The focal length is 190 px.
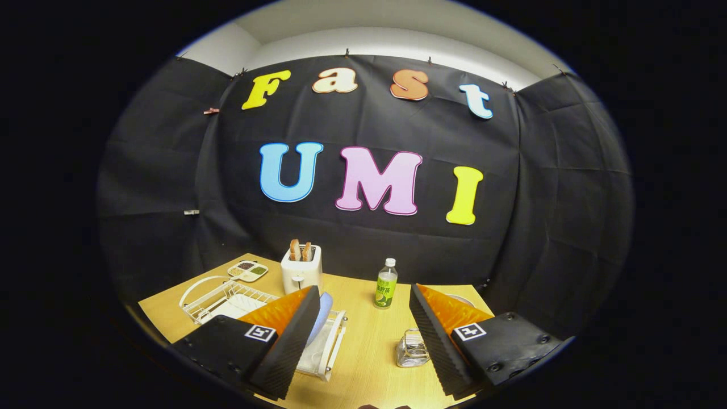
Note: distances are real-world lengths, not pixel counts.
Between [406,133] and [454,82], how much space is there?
0.520 m

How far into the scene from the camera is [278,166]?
75.4 cm

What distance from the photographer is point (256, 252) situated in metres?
0.839

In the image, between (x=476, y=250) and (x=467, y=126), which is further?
(x=476, y=250)

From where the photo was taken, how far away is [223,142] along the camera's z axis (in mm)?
731

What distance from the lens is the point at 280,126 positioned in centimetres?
73.1

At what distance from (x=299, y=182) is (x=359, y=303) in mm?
606

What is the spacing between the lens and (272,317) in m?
0.081

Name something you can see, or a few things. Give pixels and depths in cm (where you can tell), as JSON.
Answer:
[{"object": "green-labelled bottle", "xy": [386, 283], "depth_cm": 50.8}, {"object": "white toaster", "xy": [301, 270], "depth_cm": 49.3}, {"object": "small divided tray", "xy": [249, 270], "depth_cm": 61.5}, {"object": "small wire basket", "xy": [412, 347]}, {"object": "white wire dish rack", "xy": [227, 298]}, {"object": "light blue plate", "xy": [324, 312]}]

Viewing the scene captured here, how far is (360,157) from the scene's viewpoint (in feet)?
2.448

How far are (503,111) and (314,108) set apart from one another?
3.451 feet

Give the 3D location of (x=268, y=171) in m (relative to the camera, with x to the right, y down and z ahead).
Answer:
(-0.465, -0.214, 0.757)

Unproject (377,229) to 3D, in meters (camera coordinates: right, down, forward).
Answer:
(0.040, 0.087, 0.789)

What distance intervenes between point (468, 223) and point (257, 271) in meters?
0.972

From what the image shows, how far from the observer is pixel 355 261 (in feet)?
2.654

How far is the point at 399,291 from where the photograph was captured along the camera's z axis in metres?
0.669

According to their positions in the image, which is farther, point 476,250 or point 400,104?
point 476,250
